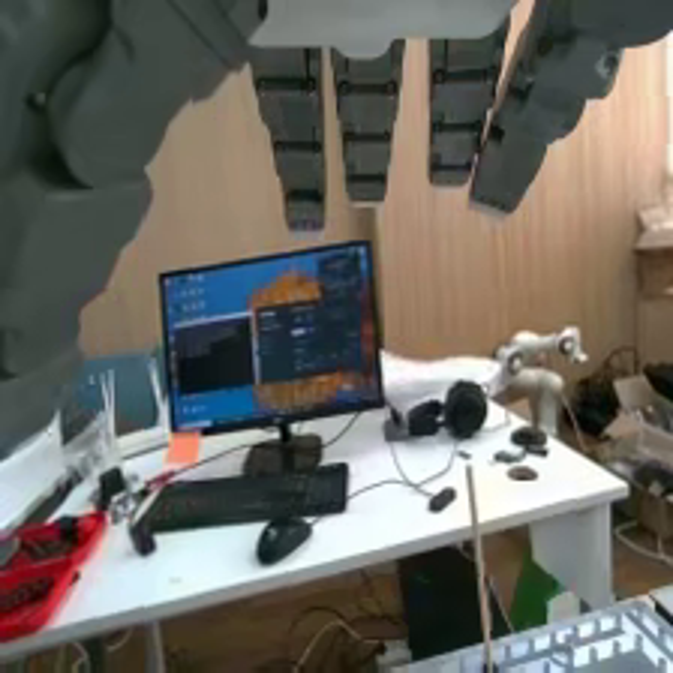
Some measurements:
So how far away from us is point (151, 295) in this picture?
2.61 meters
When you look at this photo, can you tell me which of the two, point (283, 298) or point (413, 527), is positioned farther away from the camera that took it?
point (283, 298)
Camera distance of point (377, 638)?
1.57 meters
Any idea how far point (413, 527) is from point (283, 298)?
0.53 meters
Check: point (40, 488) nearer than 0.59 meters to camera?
no
